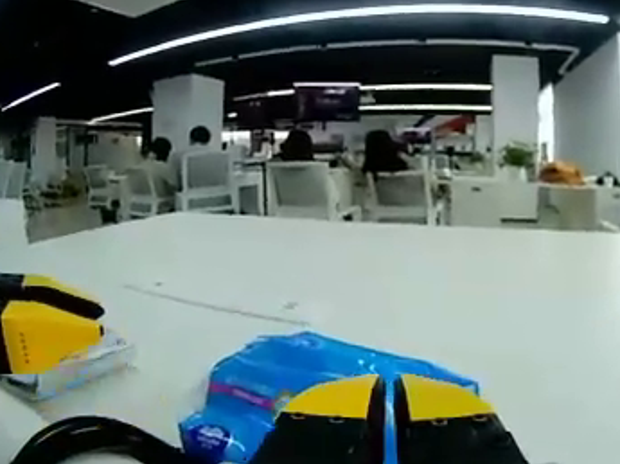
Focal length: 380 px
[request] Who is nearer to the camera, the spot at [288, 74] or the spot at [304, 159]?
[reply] The spot at [304, 159]
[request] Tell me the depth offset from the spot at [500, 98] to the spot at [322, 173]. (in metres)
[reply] About -2.48 metres
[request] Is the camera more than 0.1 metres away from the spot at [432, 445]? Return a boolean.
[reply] False
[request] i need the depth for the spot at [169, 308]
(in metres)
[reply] About 0.42 metres
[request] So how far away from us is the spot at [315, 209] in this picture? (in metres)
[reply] About 2.57 metres
